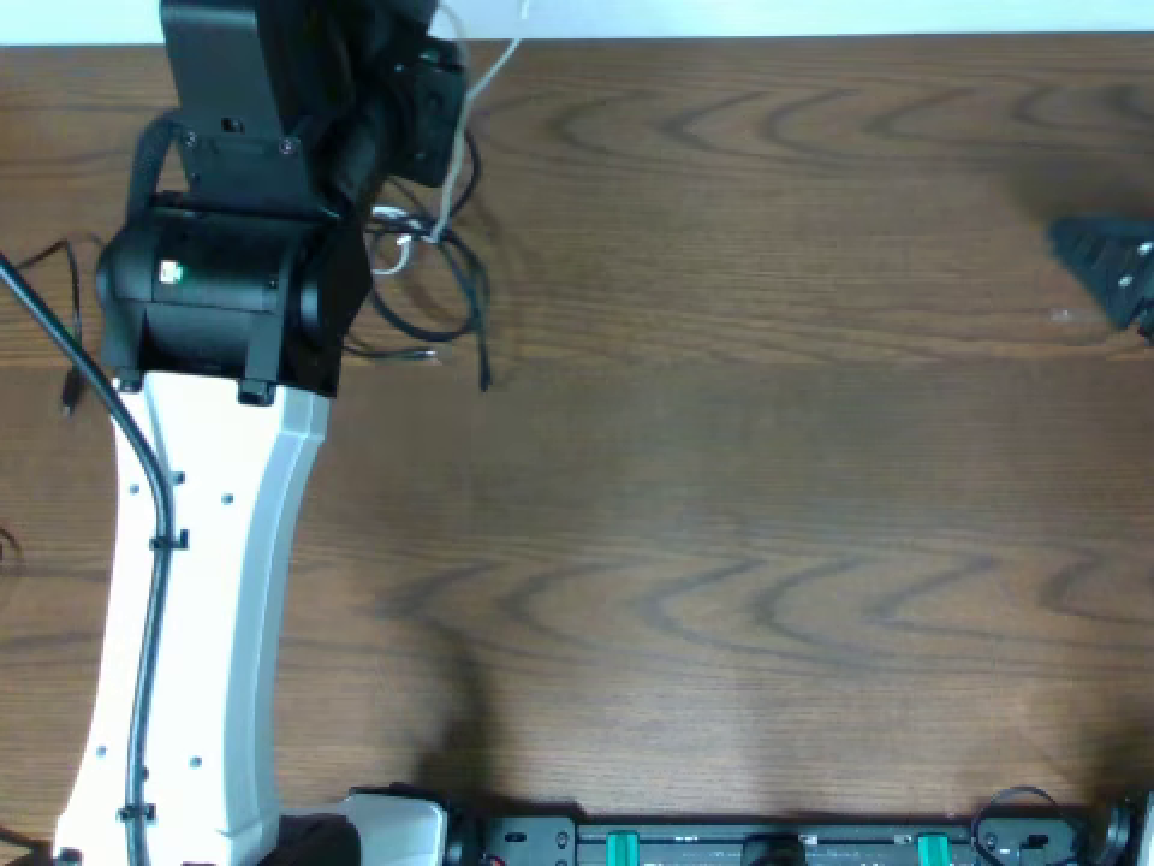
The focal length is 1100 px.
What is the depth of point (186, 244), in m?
0.40
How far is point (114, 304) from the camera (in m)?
0.39
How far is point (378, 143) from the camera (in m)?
0.49
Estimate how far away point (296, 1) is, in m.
0.40
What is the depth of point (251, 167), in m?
0.42
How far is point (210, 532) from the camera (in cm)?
38.8
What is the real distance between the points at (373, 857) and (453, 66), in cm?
40.9
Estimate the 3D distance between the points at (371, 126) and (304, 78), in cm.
6.9
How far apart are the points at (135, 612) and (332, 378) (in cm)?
11.2
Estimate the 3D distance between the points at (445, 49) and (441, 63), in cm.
1.2
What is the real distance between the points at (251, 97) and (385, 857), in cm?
41.2
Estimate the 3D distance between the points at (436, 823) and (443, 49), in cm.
45.2
